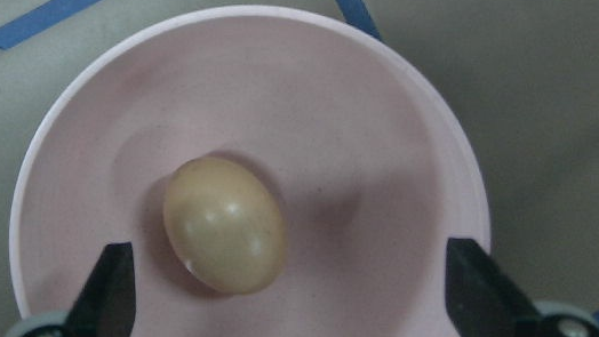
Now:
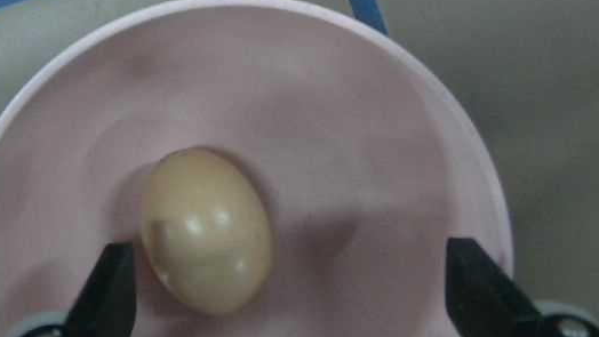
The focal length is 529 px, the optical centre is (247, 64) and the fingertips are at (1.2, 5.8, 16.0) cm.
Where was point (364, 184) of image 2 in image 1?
[362, 154]
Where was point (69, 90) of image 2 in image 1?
[86, 110]
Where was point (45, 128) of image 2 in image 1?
[71, 145]
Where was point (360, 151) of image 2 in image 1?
[355, 126]
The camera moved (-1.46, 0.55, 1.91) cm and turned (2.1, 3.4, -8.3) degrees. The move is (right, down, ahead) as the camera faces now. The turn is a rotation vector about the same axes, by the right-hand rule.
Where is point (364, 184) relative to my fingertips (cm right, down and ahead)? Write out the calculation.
In image 1: (362, 154)
Lens distortion: small
With the camera's turn undone = (362, 154) rotated by (-2.1, -3.4, 8.3) degrees = (315, 186)
Shift in x = 315 - 364 = -49 px
Pixels from centre = 315 - 247 = 68 px
Depth = (focal length * move right - pixels from centre * move ahead) / shift = (529 * (-1.46) - 68 * 1.91) / (-49) = (-772.34 - 129.88) / (-49) = -902.22 / (-49) = 18.4 cm
Right of the camera = (x - centre x) * depth / focal length = (364 - 247) * 18.4 / 529 = 4.1 cm
Down from the camera = (y - centre y) * depth / focal length = (184 - 64) * 18.4 / 529 = 4.2 cm
Offset = (right, down, depth) - fingertips = (4.1, 4.2, 18.4) - (1.2, 5.8, 16.0) = (2.9, -1.6, 2.4) cm
Between the fingers? no
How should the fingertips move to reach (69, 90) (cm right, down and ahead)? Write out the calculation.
In image 1: (86, 110)
Lens distortion: small
With the camera's turn undone = (86, 110) rotated by (-2.1, -3.4, 8.3) degrees = (44, 104)
Shift in x = 44 - 69 = -25 px
Pixels from centre = 44 - 247 = -203 px
Depth = (focal length * move right - pixels from centre * move ahead) / shift = (529 * (-1.46) - (-203) * 1.91) / (-25) = (-772.34 - (-387.73)) / (-25) = -384.61 / (-25) = 15.4 cm
Right of the camera = (x - centre x) * depth / focal length = (69 - 247) * 15.4 / 529 = -5.2 cm
Down from the camera = (y - centre y) * depth / focal length = (90 - 64) * 15.4 / 529 = 0.8 cm
Offset = (right, down, depth) - fingertips = (-5.2, 0.8, 15.4) - (1.2, 5.8, 16.0) = (-6.4, -5.0, -0.6) cm
Between the fingers? no
